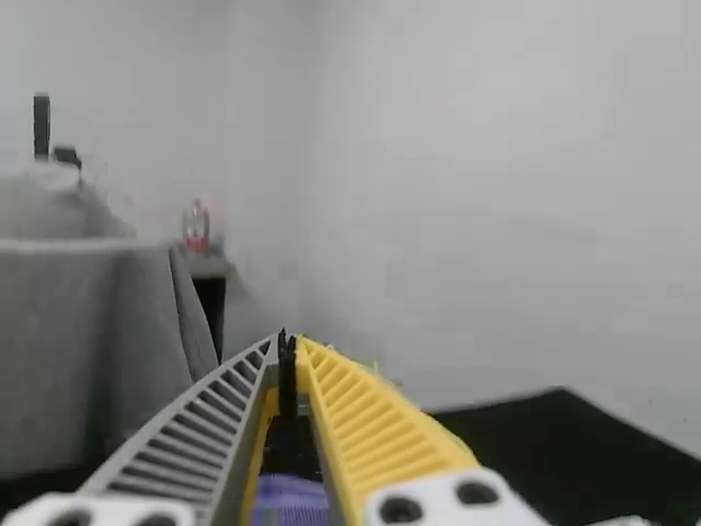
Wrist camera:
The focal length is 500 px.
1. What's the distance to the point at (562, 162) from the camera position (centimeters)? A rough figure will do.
82 centimeters.
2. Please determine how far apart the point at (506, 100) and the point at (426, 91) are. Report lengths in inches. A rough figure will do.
9 inches.
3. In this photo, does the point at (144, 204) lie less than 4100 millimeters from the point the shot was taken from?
Yes.
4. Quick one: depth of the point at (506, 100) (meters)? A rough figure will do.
0.92 meters.
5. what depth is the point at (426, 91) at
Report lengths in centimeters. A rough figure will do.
111 centimeters.
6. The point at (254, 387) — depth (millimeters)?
108 millimeters.
